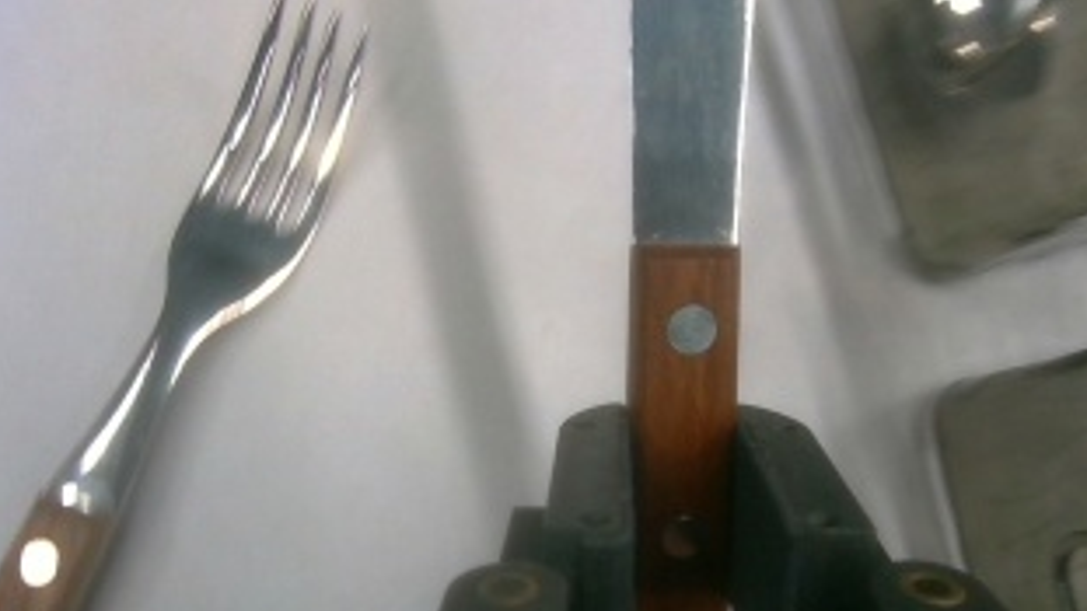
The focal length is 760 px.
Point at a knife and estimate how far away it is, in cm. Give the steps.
Location: (690, 29)
Edges: (630, 414), (735, 416)
Span in pixels = sqrt((735 - 630)**2 + (416 - 414)**2) = 105 px
Real span ~ 1.2 cm
Distance from the camera = focal length * real span / span in pixels = 760 * 1.2 / 105 = 8.7 cm
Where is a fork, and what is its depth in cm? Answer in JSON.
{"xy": [249, 225], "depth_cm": 15.5}
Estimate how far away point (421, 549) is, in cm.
15.8
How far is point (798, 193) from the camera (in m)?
0.18
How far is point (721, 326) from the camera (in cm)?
8.7
